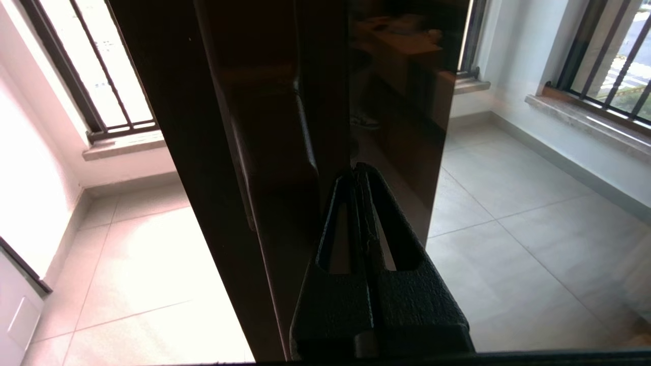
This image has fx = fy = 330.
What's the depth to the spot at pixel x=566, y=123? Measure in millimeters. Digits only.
1596
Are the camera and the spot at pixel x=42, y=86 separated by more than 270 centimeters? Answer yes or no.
no
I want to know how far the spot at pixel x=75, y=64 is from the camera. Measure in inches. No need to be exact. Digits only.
56
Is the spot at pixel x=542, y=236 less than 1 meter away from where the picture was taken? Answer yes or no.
no
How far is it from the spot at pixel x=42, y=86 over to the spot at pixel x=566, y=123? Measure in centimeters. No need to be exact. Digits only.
237
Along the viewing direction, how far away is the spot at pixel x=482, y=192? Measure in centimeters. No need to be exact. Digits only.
159
